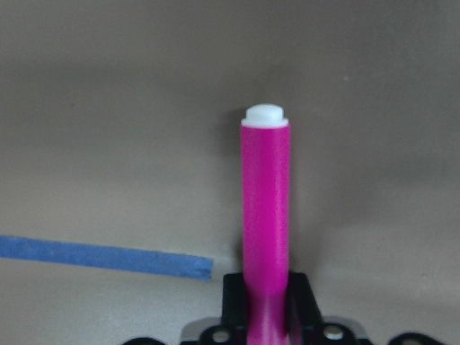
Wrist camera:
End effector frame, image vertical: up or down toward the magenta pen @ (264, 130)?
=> Up.
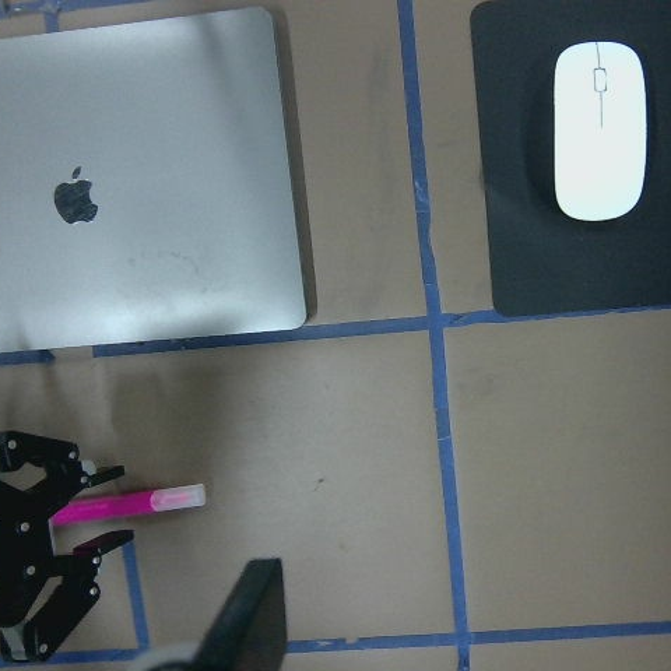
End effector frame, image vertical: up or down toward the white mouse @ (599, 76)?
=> Up.
